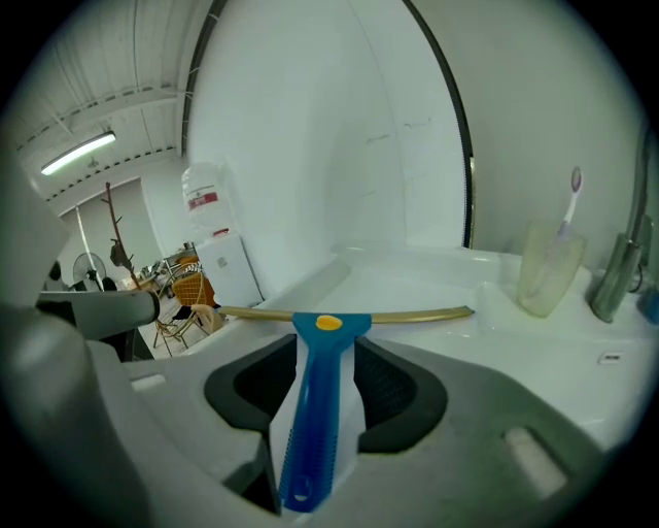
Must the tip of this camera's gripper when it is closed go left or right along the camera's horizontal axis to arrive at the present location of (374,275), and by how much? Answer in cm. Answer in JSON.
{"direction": "right", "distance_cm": 9.5}

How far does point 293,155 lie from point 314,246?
10.34 inches

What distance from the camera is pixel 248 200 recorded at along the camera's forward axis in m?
0.653

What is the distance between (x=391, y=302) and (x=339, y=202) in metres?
0.234

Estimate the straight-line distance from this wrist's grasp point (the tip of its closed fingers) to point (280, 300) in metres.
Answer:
0.146

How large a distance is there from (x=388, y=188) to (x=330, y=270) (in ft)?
0.619

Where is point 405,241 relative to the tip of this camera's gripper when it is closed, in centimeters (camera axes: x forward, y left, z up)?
(15.9, -14.7, 9.3)

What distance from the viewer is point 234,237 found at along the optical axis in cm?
88.0

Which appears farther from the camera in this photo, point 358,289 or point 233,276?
point 233,276

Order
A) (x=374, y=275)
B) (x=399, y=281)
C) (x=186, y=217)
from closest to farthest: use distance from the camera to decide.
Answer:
(x=399, y=281) < (x=374, y=275) < (x=186, y=217)

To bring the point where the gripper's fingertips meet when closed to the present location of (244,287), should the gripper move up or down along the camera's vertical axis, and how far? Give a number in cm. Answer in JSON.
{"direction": "down", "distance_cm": 10.6}

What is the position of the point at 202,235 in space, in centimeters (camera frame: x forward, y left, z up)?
(82.4, 80.4, 17.9)

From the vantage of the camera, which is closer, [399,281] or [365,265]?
[399,281]

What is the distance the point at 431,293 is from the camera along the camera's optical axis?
214 mm

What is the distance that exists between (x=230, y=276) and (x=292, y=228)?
2.263ft

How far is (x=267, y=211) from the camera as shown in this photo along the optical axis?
0.572 meters

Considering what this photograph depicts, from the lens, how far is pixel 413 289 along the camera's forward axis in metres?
0.235

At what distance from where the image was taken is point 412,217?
23.9 centimetres

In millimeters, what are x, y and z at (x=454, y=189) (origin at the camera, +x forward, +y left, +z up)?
(176, -182, 108)

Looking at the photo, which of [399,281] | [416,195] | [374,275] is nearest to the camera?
[416,195]

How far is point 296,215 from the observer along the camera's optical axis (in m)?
0.456

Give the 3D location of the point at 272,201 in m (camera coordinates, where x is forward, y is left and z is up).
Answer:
(0.519, 0.202, 0.223)

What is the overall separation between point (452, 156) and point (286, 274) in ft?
2.127

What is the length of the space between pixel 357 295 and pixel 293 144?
40.1cm

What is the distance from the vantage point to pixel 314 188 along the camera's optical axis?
362 mm

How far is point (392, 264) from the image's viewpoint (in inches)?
10.77

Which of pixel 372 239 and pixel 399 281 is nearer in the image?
pixel 399 281
